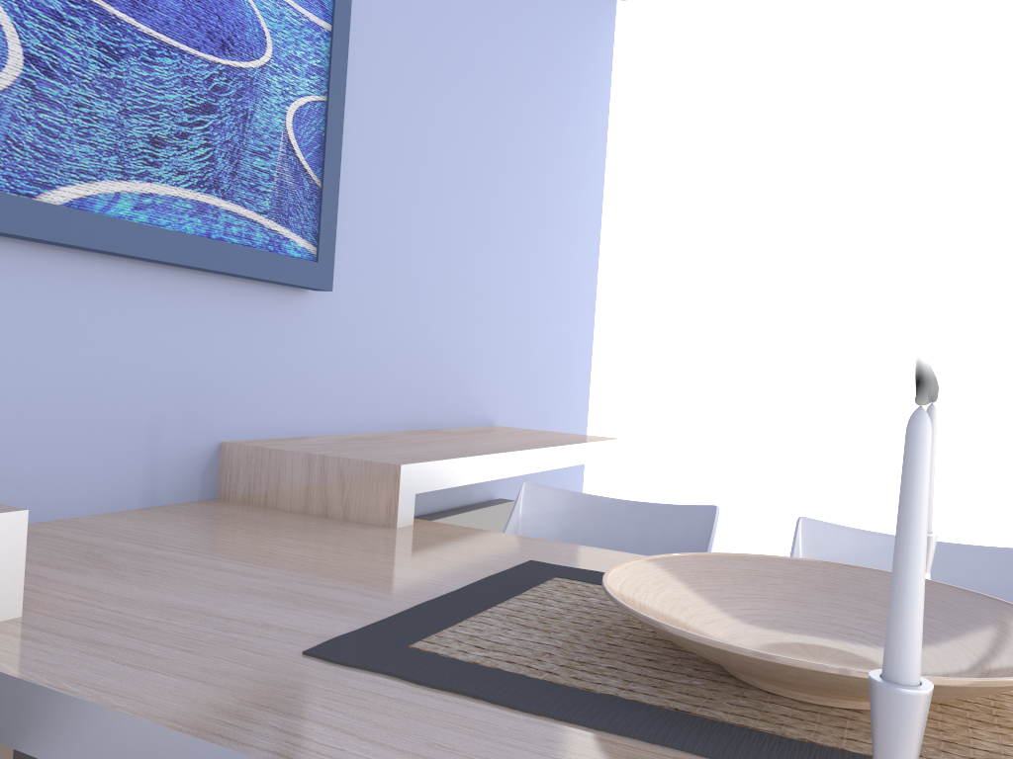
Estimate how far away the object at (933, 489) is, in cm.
128.3
